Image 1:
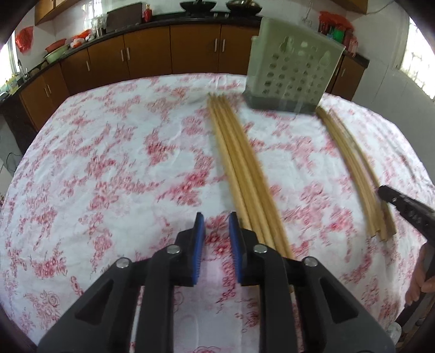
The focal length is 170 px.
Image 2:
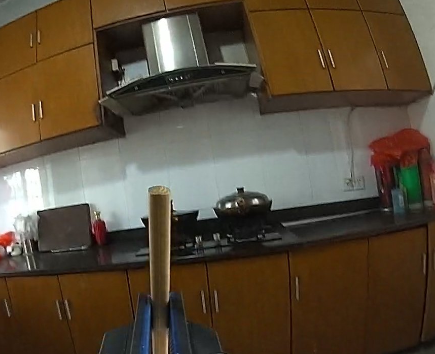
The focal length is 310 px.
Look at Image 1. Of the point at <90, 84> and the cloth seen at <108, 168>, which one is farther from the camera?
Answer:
Looking at the cloth seen at <108, 168> and the point at <90, 84>, the one further back is the point at <90, 84>.
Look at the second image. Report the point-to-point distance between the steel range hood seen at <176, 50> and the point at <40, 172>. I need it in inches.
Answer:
Going straight from the steel range hood seen at <176, 50> to the point at <40, 172> covers 49.1 inches.
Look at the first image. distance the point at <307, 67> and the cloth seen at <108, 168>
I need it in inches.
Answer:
Straight-line distance, the point at <307, 67> to the cloth seen at <108, 168>: 10.9 inches.
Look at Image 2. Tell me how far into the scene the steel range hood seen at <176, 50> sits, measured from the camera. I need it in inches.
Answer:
Relative to the camera, the steel range hood seen at <176, 50> sits at a depth of 64.3 inches.
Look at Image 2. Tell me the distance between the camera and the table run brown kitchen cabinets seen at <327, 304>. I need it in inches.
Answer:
The distance between the lens and the table run brown kitchen cabinets seen at <327, 304> is 51.5 inches.
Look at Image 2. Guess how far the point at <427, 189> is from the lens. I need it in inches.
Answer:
From the lens, the point at <427, 189> is about 62.2 inches away.
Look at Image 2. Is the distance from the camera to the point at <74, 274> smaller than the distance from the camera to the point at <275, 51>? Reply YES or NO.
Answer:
YES
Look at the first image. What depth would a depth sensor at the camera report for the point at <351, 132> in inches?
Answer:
Looking through the camera, the point at <351, 132> is about 9.1 inches away.
